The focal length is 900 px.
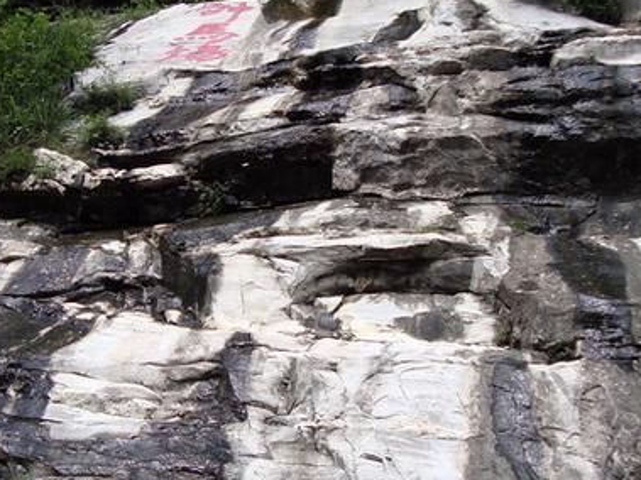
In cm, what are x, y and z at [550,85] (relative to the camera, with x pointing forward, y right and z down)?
(654, 162, -110)

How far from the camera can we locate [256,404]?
4.59m

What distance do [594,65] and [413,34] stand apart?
1597 millimetres

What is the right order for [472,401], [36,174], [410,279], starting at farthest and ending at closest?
1. [36,174]
2. [410,279]
3. [472,401]

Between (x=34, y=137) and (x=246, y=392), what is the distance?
3302 millimetres

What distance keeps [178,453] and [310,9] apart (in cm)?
546

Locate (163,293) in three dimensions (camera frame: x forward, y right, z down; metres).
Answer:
(5.68, -1.00, 0.34)

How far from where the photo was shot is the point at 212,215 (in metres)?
6.37

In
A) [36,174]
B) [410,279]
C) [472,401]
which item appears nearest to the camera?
[472,401]

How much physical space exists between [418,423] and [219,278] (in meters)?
1.69

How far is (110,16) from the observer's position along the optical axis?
9.60 meters

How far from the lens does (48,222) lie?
6503 mm

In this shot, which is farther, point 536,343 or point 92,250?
point 92,250

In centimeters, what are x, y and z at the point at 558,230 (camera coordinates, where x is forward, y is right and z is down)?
(586, 151, -6)

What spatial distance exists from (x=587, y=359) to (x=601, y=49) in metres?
2.92

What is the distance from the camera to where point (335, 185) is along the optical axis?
623 cm

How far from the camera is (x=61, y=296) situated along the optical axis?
5.61 m

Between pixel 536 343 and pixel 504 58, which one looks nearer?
pixel 536 343

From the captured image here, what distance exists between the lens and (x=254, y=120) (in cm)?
670

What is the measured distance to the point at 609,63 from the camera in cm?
664

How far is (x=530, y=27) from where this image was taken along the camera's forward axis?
724 cm

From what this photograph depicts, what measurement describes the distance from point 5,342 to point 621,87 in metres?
4.43
